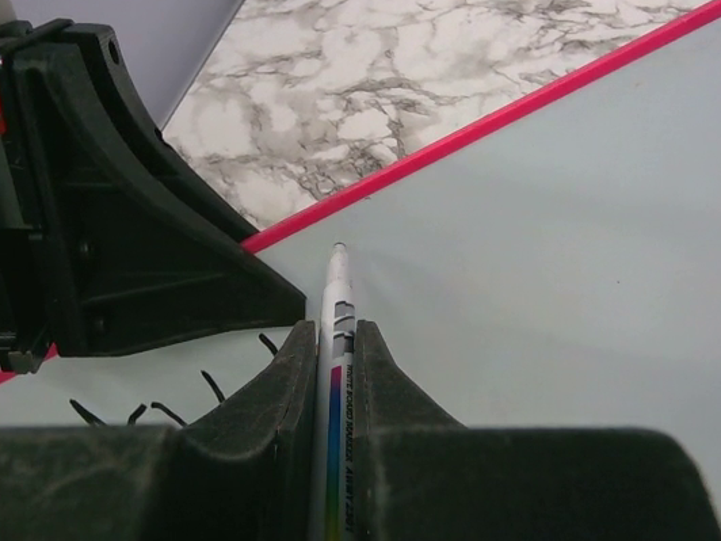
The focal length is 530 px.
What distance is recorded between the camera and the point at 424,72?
0.541 meters

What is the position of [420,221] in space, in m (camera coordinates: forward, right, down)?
(0.196, 0.022, -0.018)

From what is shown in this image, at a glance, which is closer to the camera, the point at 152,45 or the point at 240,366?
the point at 240,366

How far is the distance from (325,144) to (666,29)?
15.81 inches

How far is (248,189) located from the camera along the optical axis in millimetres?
558

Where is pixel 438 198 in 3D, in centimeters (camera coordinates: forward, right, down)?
(19.3, 2.8, -2.6)

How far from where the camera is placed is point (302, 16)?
64.2 cm

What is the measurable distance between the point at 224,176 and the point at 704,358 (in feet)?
1.576

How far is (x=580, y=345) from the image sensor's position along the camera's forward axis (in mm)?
218

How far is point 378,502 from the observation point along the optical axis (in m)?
0.035

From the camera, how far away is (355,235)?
0.650 ft

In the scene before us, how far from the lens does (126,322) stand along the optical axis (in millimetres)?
188

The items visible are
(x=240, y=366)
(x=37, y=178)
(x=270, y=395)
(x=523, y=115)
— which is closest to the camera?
(x=270, y=395)

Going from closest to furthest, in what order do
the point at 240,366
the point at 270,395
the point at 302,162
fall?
the point at 270,395
the point at 240,366
the point at 302,162

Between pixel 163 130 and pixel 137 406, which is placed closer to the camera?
pixel 137 406

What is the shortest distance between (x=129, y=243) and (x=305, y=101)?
1.457ft

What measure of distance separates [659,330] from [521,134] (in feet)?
0.336

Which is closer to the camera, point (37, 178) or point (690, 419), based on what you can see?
point (37, 178)

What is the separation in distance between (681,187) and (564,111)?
0.054 m

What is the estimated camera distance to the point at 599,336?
8.51 inches

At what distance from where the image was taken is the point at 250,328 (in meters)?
0.205

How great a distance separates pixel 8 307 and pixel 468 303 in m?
0.157

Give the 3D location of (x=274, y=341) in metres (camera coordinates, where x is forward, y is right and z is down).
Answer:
(0.216, -0.035, 0.028)
